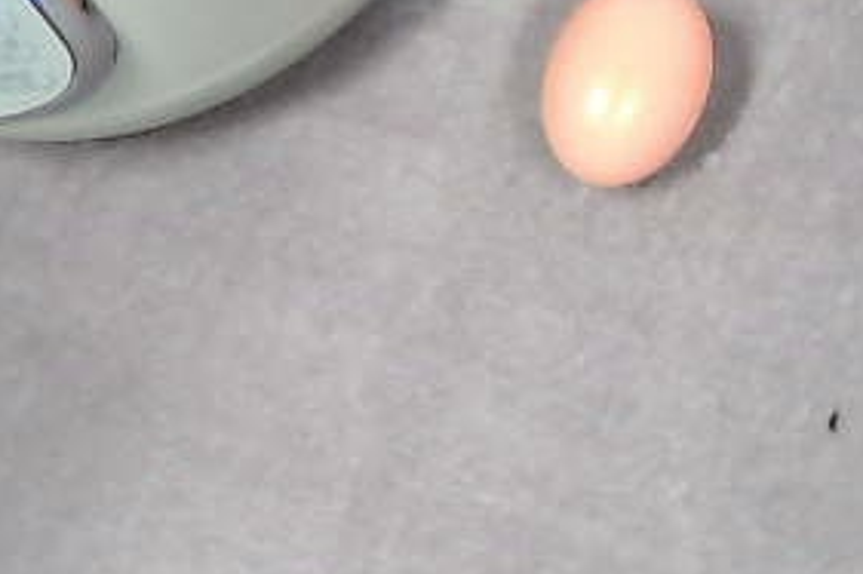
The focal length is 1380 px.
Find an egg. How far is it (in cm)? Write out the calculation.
Pixel: (628, 78)
Edges: (542, 79), (714, 79)
Size in the image = 714 - 542 = 172 px
Real size: about 4.4 cm
Distance = focal length * real size / size in the image = 1380 * 4.4 / 172 = 35.3 cm
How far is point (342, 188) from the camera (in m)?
0.41
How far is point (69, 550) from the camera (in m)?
0.39
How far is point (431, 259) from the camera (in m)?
0.39
